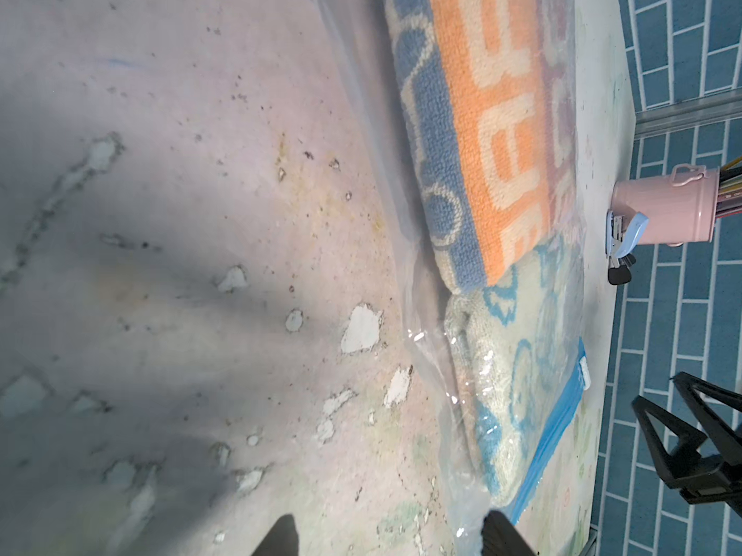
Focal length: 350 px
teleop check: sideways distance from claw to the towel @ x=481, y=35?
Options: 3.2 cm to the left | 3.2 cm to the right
3.2 cm to the right
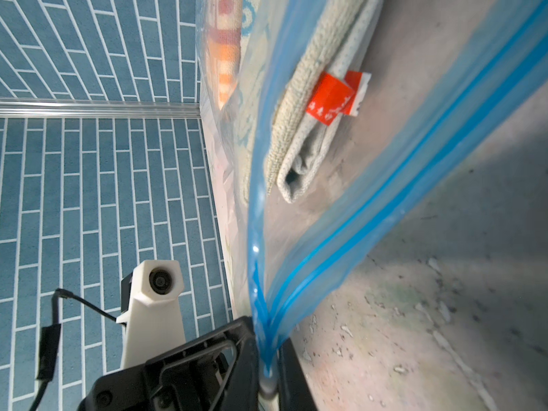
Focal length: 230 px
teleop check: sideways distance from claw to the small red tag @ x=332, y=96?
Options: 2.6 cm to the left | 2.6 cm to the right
2.6 cm to the right
